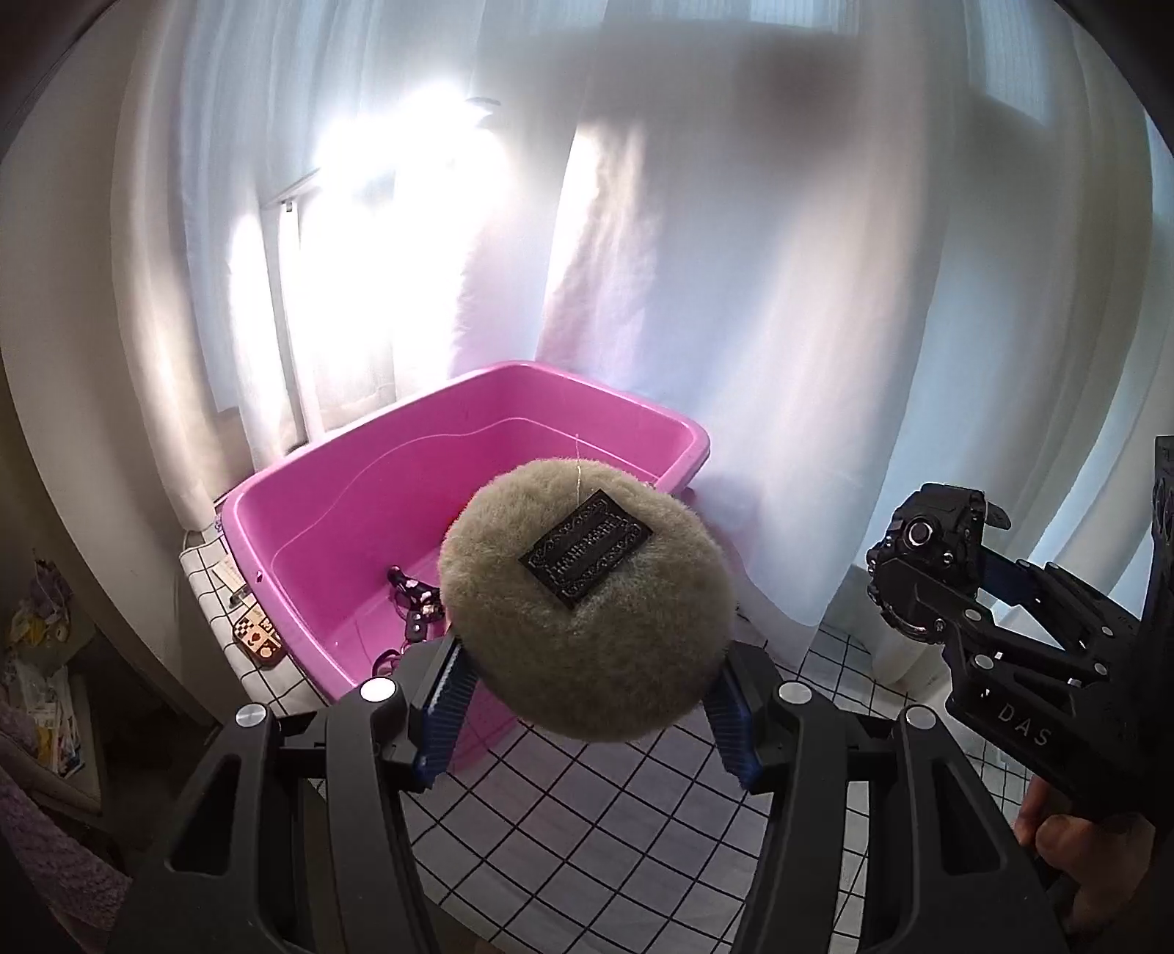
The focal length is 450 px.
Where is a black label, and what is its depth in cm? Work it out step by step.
Location: (588, 547)
Endpoints: (543, 586), (625, 510)
Apparent size = √((625 − 543)² + (586 − 510)²) = 112 px
True size ≈ 2.4 cm
Distance = focal length × true size ÷ apparent size = 450 × 2.4 ÷ 112 = 9.6 cm
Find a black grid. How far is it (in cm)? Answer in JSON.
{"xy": [588, 808], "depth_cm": 28.9}
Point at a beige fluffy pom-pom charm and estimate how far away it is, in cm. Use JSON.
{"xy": [588, 639], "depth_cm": 8.4}
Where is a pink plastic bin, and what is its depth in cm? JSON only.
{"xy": [331, 529], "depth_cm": 34.7}
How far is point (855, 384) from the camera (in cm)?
26.3
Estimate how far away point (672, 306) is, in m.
0.372
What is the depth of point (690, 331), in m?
0.383
